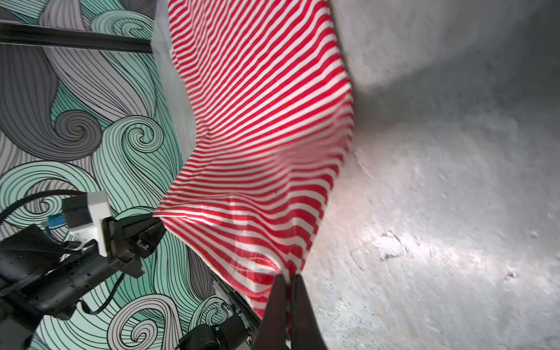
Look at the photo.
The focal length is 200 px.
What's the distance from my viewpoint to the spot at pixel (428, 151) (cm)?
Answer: 12.5 cm
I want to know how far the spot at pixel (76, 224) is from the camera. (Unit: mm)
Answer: 269 mm
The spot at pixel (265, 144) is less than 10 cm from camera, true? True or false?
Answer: false
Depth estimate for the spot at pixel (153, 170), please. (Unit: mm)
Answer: 657 mm
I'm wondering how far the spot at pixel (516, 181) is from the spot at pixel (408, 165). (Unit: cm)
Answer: 5.0 cm
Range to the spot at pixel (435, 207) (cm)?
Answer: 12.9 cm
